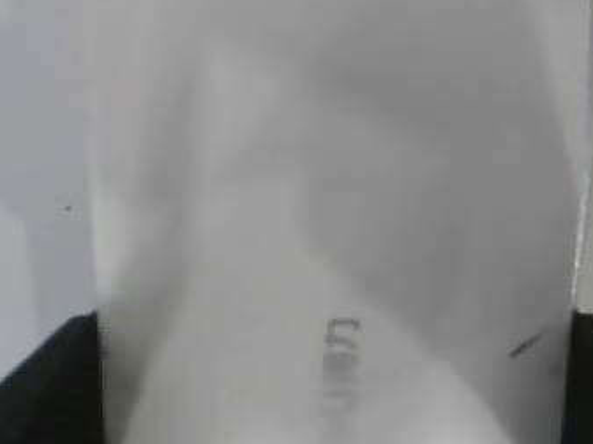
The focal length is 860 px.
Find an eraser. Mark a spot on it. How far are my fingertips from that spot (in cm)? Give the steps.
Where the fingertips would meet: pixel (332, 369), depth ≈ 12.1 cm
Eraser: pixel (339, 150), depth ≈ 10.3 cm
Ahead = object depth − fingertip depth = 10.3 − 12.1 = -1.8 cm
Right of the fingertips ≈ 0.1 cm
Down from the fingertips ≈ -3.0 cm
Distance = √(ahead² + right² + down²) = √((-1.8)² + 0.1² + (-3.0)²) = 3.5 cm
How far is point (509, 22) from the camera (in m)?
0.101
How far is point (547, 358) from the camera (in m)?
0.109
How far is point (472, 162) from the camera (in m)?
0.104
